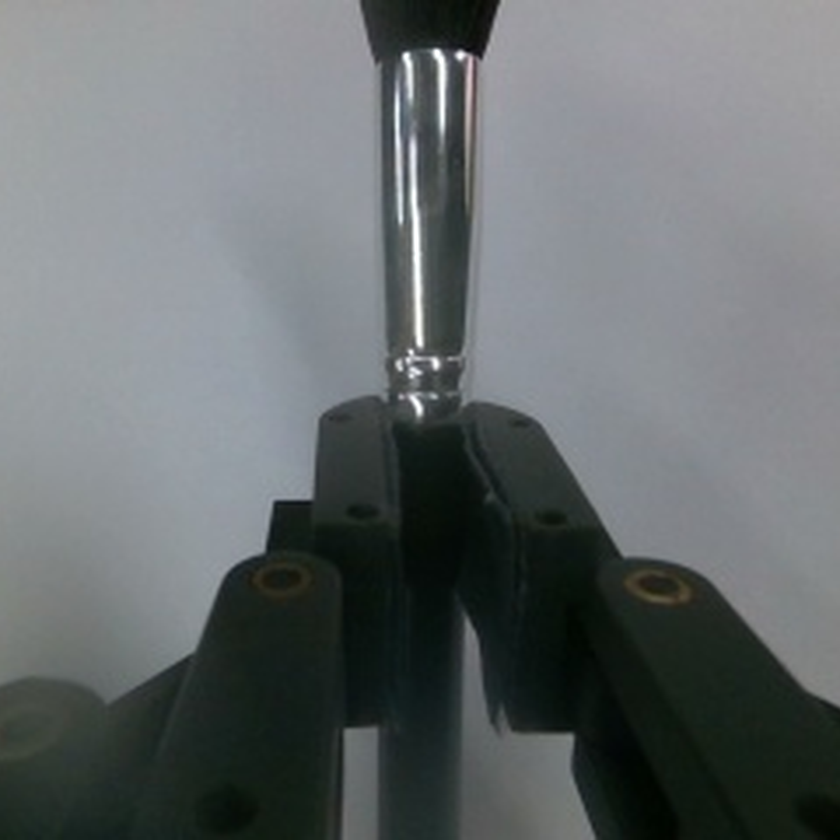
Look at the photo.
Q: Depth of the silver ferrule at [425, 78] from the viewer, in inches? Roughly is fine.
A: The depth of the silver ferrule at [425, 78] is 3 in.
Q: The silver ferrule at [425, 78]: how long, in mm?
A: The estimate for the length of the silver ferrule at [425, 78] is 38 mm.
